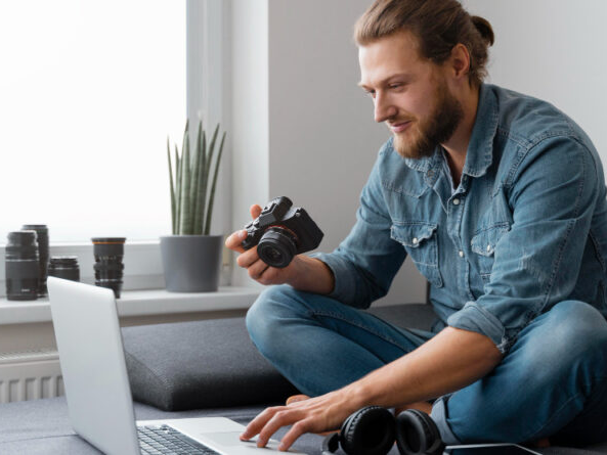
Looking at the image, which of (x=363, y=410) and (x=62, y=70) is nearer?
(x=363, y=410)

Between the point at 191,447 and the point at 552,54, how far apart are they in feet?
5.40

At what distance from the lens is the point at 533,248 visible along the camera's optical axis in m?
1.36

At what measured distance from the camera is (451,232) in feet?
5.47

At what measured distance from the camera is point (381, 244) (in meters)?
1.86

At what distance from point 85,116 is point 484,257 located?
1.37m

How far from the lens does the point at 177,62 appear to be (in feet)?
8.63

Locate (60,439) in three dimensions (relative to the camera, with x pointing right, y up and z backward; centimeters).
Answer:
(-43, -38, -147)

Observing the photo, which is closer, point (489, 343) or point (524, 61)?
point (489, 343)

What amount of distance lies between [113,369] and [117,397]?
44 mm

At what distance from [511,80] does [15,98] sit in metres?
1.45

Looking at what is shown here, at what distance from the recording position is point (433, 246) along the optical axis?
1739mm

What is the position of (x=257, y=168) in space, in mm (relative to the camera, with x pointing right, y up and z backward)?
(-143, 184, -2570)

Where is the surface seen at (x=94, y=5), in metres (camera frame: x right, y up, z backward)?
(-0.62, 0.66, -2.47)

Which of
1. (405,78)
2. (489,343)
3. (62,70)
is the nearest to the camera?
(489,343)

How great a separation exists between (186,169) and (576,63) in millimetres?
1122

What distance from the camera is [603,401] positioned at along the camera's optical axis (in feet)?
4.49

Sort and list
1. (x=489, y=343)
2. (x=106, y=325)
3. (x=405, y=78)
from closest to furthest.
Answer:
(x=106, y=325) < (x=489, y=343) < (x=405, y=78)

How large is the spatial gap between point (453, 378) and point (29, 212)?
1.47 meters

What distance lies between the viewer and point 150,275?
8.39 ft

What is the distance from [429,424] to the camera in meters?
1.21

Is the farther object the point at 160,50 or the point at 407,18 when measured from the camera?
the point at 160,50

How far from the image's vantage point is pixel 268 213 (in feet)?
5.15
